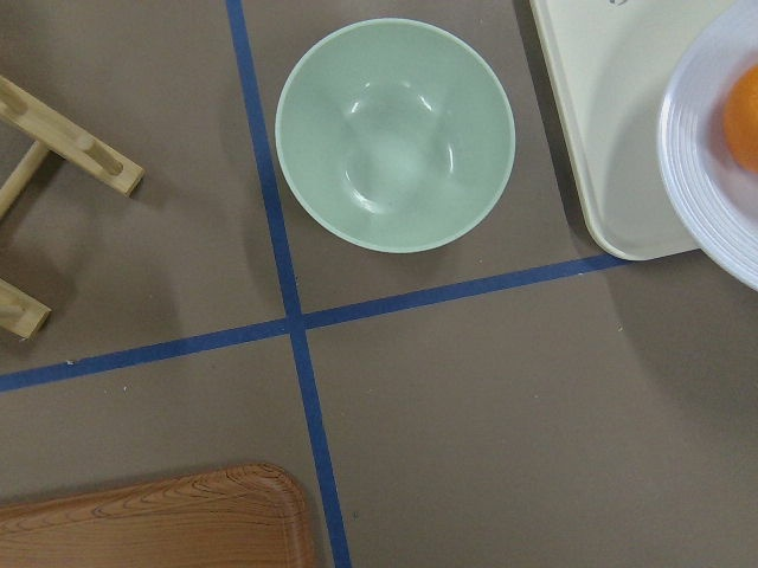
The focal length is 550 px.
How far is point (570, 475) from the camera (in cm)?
35.4
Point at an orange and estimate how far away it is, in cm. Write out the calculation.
Pixel: (740, 111)
Edges: (740, 78), (740, 163)
Size in pixels = 163 − 78 = 85 px
Physical size ≈ 4.9 cm
Depth = focal length × physical size ÷ size in pixels = 550 × 4.9 ÷ 85 = 31.7 cm
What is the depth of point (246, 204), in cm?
35.0
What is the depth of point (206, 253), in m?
0.346
